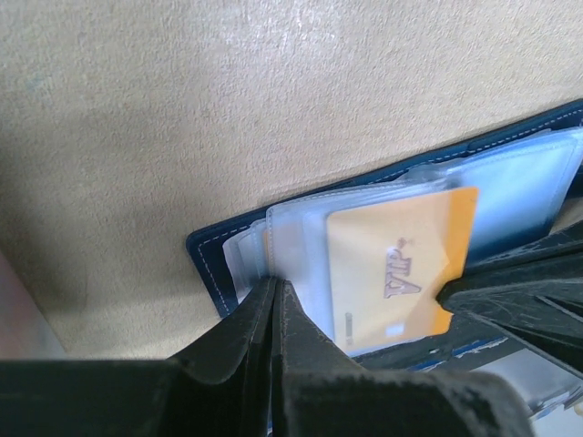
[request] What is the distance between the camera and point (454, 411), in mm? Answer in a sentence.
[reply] Measured from the camera, point (454, 411) is 30 millimetres away.
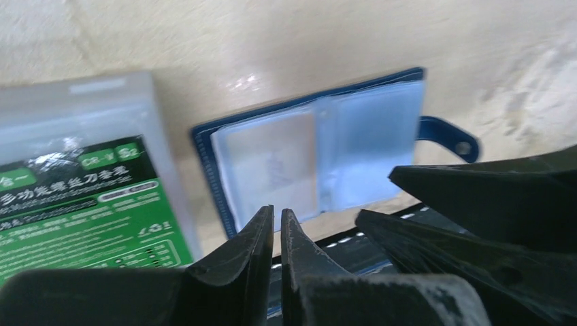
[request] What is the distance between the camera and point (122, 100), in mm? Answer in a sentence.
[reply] Measured from the camera, point (122, 100) is 107 millimetres away.
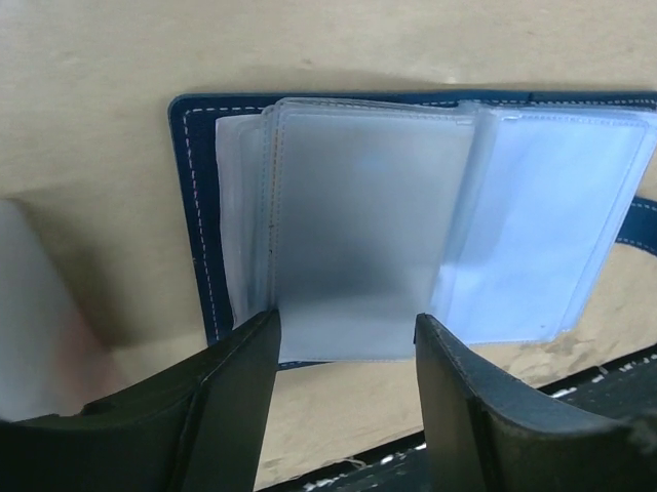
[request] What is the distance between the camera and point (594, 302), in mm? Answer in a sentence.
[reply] Measured from the camera, point (594, 302) is 199 millimetres away.
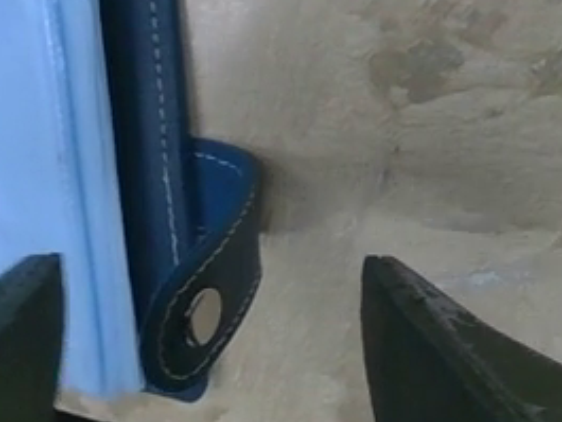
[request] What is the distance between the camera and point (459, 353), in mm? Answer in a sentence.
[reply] Measured from the camera, point (459, 353) is 102 millimetres away.
